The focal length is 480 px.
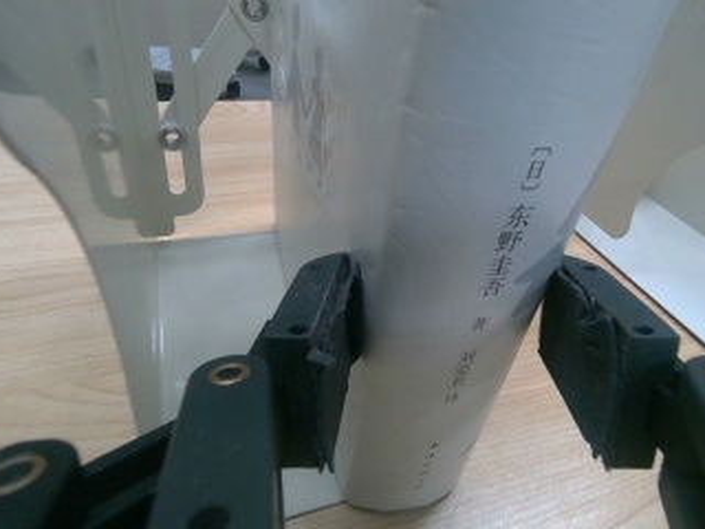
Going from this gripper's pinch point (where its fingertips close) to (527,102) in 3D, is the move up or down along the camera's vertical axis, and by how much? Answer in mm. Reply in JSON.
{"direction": "up", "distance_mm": 28}

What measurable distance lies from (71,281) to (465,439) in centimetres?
17.0

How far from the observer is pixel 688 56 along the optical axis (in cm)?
18.2

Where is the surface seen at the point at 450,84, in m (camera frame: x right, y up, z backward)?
(0.012, 0.022, -0.058)

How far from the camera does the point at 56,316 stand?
0.19 metres

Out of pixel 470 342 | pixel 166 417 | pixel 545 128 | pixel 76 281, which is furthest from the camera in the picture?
pixel 76 281

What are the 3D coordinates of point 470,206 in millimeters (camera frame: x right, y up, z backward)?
(17, 8, -66)

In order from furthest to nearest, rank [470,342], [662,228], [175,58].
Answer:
[662,228] > [175,58] > [470,342]

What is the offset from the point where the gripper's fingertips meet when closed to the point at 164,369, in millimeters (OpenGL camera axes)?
(-85, -29, -59)

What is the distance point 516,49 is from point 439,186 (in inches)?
0.77

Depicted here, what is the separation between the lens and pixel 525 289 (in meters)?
0.08

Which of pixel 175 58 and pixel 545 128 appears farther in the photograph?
pixel 175 58

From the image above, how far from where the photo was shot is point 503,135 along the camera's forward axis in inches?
2.37

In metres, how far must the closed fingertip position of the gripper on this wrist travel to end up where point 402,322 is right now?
0.03

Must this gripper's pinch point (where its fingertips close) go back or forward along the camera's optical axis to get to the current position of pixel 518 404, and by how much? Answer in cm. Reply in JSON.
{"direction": "forward", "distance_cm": 6.1}

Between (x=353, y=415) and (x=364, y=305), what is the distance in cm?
2.9

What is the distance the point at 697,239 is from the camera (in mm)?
274

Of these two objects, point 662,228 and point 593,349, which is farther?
point 662,228

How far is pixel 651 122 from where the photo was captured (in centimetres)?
20.2

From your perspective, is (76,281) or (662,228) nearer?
(76,281)

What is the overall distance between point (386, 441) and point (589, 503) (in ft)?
0.30

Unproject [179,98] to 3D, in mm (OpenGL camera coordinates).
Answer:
(-65, 63, -187)

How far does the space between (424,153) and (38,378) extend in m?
0.16

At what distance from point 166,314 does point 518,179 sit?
160 mm

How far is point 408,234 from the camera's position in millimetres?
72

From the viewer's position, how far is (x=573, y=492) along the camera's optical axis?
5.83 inches

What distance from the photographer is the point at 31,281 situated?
19.9 cm
